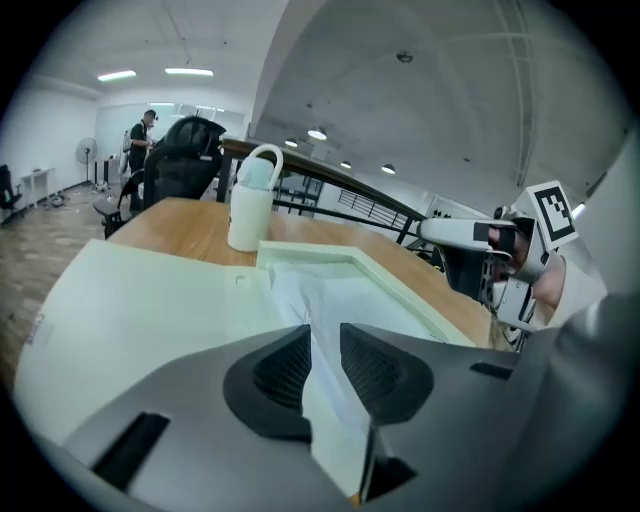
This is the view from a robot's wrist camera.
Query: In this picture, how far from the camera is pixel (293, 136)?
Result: approx. 467.7 cm
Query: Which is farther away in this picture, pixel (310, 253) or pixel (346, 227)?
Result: pixel (346, 227)
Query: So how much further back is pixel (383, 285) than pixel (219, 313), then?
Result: approx. 11.2 cm
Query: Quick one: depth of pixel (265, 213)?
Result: approx. 28.7 cm
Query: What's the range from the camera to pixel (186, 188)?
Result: approx. 58.4 cm
